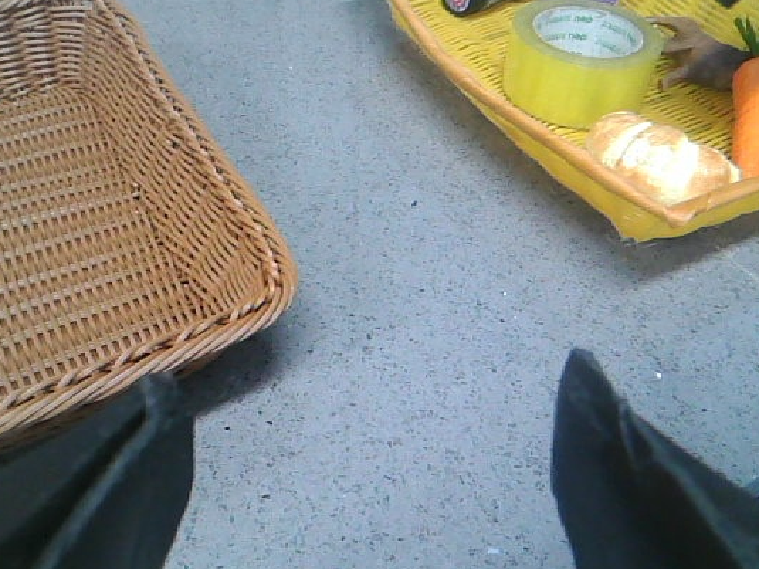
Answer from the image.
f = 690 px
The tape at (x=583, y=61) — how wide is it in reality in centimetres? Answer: 10.6
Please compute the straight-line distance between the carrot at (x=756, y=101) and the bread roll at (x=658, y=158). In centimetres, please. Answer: 13.6
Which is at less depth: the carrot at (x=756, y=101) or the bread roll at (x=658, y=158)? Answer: bread roll
